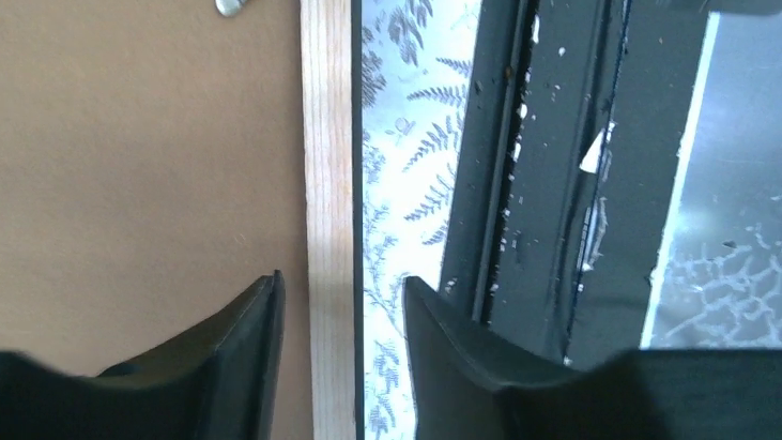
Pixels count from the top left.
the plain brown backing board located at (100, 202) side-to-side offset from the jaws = Left 13 centimetres
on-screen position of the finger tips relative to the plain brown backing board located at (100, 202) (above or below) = Below
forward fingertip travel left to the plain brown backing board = 8 centimetres
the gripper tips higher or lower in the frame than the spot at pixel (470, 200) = Lower
